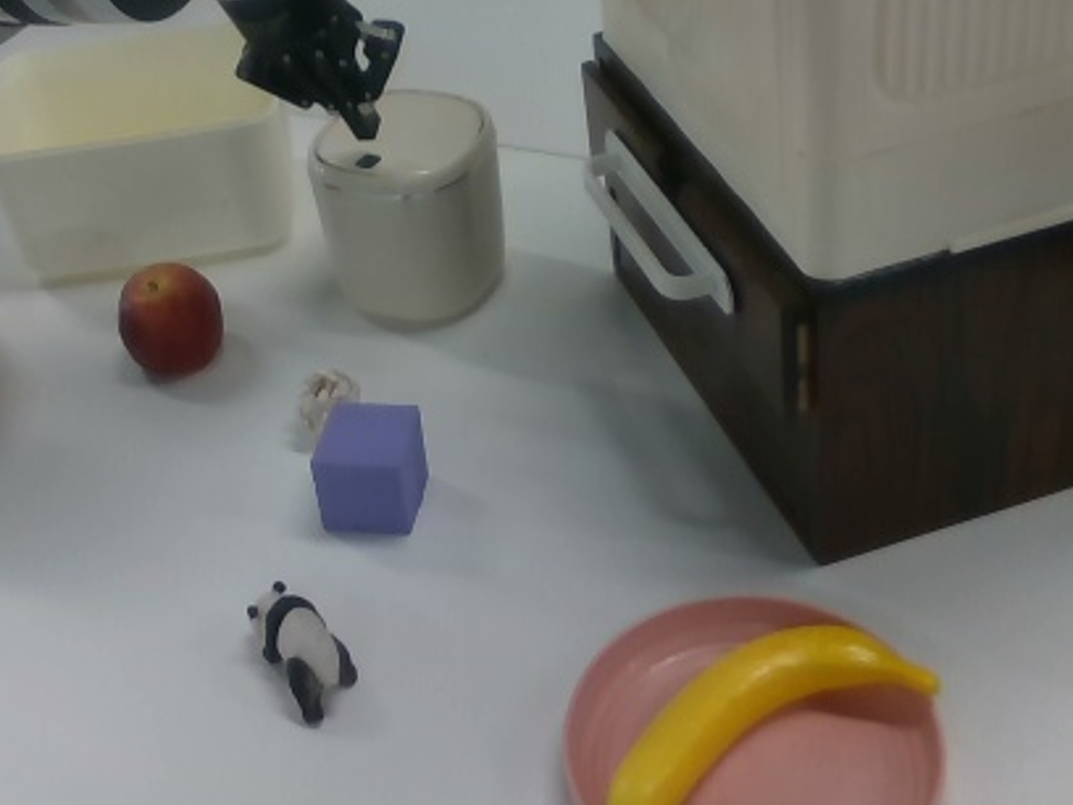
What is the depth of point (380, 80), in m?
1.08
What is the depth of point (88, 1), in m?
0.88
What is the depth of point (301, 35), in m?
1.03
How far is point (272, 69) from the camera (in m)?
1.11
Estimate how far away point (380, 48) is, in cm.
105.7
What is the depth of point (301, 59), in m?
1.08
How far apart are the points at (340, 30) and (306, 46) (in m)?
0.03
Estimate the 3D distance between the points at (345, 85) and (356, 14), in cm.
5.3
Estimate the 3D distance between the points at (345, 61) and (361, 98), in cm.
4.3
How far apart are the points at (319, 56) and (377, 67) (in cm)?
4.0
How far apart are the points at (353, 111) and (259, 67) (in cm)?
7.3
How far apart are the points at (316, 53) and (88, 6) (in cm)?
21.2
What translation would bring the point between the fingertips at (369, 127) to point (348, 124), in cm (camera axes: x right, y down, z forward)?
-1.4, -0.1, -1.7
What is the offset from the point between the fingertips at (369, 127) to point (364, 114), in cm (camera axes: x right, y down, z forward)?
-0.2, -0.8, -2.4
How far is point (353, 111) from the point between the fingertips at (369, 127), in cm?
3.4
